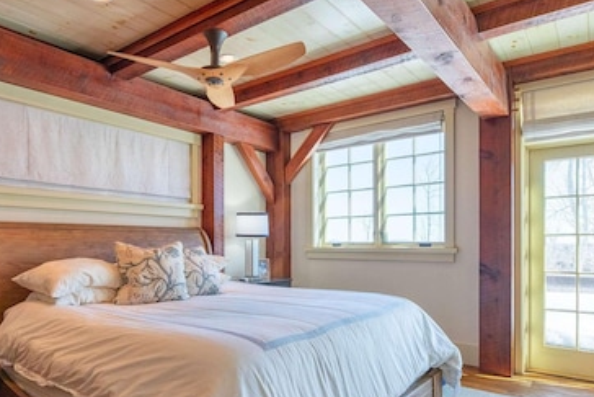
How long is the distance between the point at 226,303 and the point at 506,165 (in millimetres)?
2763

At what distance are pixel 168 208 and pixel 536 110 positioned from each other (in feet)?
10.7

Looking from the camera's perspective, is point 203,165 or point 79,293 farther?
point 203,165

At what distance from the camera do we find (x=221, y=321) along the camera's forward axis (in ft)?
6.66

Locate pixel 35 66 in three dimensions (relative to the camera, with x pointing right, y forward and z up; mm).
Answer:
(-1830, 3059, 909)

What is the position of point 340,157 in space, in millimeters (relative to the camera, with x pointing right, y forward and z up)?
(449, 5221, 432)

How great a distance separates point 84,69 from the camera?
11.0 ft

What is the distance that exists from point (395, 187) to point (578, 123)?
158 centimetres

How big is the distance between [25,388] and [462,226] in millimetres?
3742

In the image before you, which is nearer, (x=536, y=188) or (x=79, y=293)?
(x=79, y=293)

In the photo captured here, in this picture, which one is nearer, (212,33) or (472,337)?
(212,33)

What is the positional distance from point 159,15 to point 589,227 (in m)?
3.73

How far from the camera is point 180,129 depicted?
4.33 m

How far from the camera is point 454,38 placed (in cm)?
276

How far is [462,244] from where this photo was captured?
4.33m

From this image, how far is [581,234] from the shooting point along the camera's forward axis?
4.03 meters

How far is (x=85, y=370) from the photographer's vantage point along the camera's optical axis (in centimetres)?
176

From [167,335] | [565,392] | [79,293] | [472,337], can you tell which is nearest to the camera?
[167,335]

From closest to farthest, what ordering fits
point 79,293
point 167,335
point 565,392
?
1. point 167,335
2. point 79,293
3. point 565,392

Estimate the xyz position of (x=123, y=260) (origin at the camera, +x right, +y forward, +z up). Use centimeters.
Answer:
(-120, 294, -43)

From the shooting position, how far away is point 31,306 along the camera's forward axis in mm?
2439

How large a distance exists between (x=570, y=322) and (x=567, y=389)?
63 centimetres

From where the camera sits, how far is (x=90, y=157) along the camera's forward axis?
353 cm
